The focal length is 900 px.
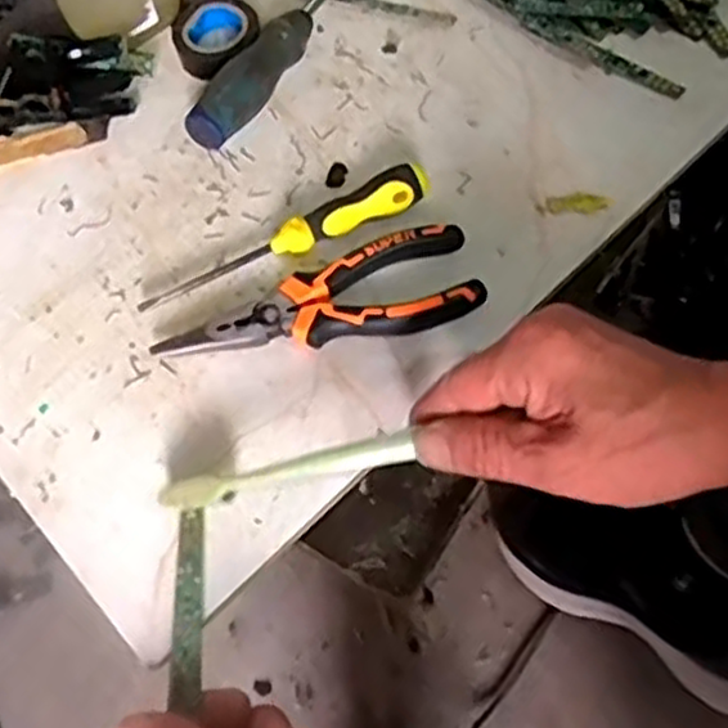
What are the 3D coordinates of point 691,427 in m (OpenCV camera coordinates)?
(0.113, 0.022, 0.316)

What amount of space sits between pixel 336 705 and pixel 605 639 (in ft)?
0.768

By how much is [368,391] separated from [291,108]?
18.6 centimetres

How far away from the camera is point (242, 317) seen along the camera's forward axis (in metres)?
0.434

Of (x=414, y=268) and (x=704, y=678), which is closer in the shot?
(x=414, y=268)

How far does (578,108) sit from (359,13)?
148mm

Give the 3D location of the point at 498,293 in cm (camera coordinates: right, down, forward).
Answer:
(6.7, -3.5, 44.9)

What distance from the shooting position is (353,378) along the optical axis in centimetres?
43.0

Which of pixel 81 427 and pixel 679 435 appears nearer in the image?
pixel 679 435

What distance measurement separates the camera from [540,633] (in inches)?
31.21

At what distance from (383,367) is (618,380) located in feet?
0.436

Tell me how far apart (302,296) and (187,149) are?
0.129m

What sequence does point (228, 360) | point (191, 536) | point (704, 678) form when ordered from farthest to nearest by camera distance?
point (704, 678)
point (228, 360)
point (191, 536)

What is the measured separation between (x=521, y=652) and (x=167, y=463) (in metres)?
0.479

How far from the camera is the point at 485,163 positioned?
483 millimetres

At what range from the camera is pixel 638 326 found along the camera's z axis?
0.893 m

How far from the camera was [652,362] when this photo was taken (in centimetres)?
33.2

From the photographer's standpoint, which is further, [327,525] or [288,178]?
[288,178]

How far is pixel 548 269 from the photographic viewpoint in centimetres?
45.0

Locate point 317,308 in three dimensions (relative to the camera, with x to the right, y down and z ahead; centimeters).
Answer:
(-2.2, -2.7, 42.9)

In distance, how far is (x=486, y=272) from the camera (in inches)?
17.86

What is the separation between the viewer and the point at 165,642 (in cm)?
37.7

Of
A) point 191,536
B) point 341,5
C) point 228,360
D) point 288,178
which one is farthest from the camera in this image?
point 341,5
